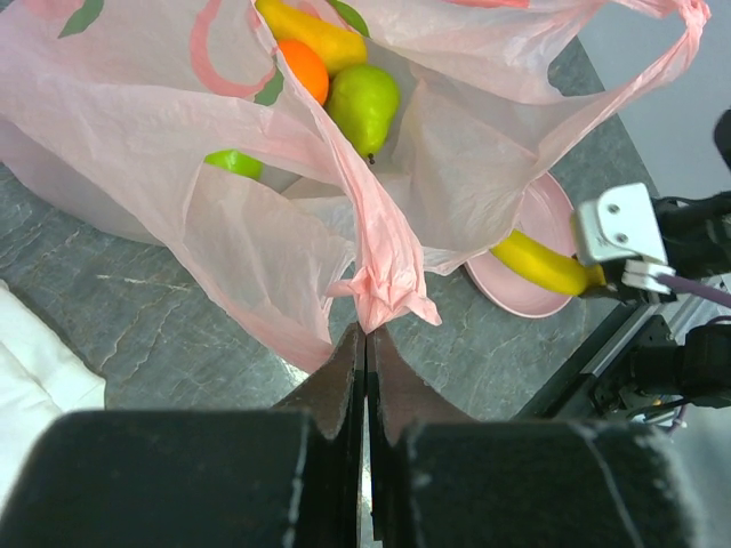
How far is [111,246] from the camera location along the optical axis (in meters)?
0.349

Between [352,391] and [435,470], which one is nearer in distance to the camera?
[435,470]

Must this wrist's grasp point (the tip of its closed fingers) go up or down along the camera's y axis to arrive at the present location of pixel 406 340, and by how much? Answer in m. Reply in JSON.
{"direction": "down", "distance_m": 0.047}

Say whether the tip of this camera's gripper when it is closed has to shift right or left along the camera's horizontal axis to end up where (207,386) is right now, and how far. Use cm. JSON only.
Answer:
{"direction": "left", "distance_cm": 13.2}

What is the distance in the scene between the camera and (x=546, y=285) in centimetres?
43.2

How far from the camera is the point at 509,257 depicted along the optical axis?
434 mm

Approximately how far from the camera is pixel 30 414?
11.30 inches

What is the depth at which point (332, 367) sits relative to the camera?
0.103 metres

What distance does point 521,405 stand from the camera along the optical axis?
50.6 cm

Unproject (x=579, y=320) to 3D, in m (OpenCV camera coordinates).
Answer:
(0.270, 0.058, 0.580)

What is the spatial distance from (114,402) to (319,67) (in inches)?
12.61

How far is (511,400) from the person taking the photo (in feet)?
1.645

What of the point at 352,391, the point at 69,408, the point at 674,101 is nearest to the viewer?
the point at 352,391

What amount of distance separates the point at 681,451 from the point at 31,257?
30.93 inches

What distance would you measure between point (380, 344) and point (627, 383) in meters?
0.583

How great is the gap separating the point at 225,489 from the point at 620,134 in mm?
829

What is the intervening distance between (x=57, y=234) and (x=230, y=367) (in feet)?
0.540

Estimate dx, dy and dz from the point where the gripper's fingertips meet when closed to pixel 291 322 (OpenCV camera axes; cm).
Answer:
(-2.9, -0.1, 2.0)

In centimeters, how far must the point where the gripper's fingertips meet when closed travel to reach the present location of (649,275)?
24.2

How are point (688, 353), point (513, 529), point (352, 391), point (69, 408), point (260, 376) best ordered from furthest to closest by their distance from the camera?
point (688, 353) > point (260, 376) > point (69, 408) > point (352, 391) > point (513, 529)

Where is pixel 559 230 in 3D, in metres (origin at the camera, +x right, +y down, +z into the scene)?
(0.241, -0.059, 0.574)

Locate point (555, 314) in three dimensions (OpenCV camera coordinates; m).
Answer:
(0.231, 0.049, 0.561)

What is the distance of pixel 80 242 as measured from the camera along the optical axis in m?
0.339

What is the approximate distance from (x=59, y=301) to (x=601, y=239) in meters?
0.383

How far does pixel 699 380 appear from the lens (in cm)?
49.3

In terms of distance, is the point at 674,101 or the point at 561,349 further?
the point at 674,101

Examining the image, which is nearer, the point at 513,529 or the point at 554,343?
the point at 513,529
